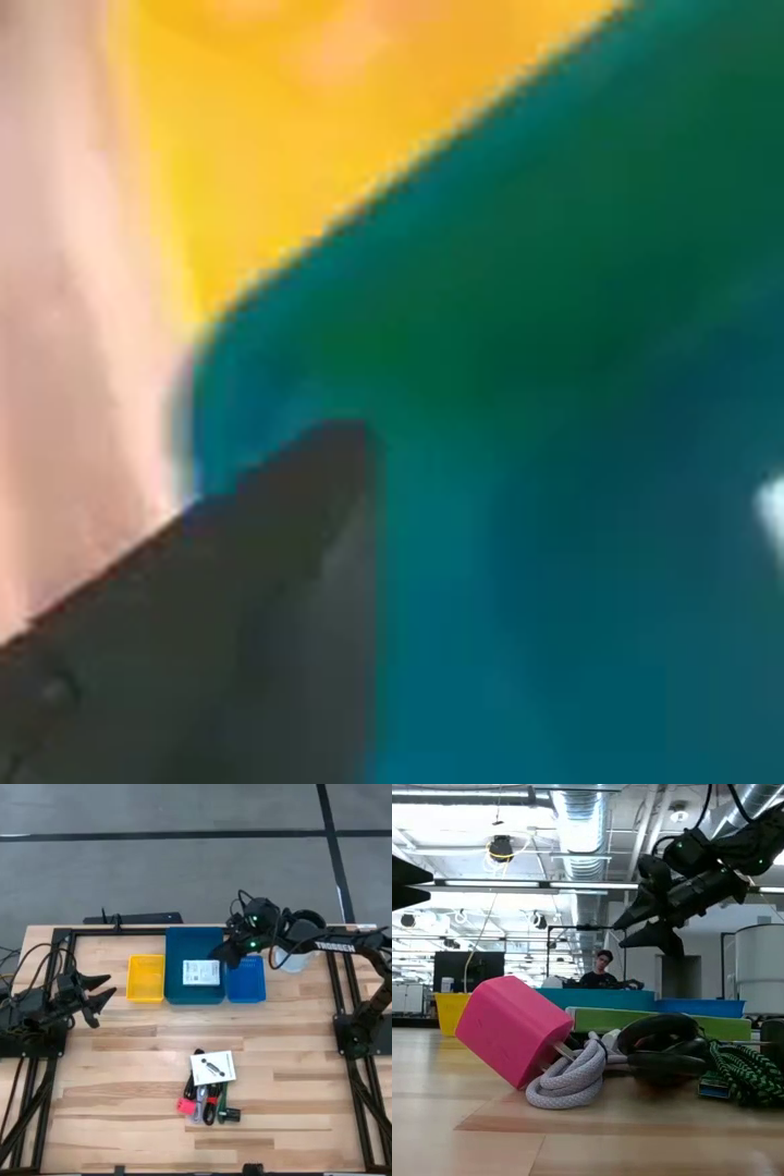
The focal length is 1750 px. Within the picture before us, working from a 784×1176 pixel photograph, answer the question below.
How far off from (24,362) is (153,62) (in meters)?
0.107

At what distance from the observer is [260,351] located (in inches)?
11.51

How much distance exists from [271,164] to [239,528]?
28.0cm

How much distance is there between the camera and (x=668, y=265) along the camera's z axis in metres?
0.303

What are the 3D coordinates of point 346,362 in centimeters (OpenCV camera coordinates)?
(-0.7, -0.6, 30.0)

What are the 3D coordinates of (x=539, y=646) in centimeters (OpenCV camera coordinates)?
(2.6, 4.3, 31.0)

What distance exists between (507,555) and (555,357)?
0.038 meters

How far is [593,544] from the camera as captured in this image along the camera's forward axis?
31.2 cm

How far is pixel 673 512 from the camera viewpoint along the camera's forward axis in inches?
12.01

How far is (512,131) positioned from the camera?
27.5cm

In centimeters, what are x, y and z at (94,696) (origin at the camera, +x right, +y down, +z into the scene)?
(-1.2, 1.2, 7.2)

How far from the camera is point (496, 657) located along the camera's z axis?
0.312 metres

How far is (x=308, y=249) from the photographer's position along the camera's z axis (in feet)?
0.940

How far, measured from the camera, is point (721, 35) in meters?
0.269

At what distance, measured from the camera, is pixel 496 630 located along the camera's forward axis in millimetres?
315
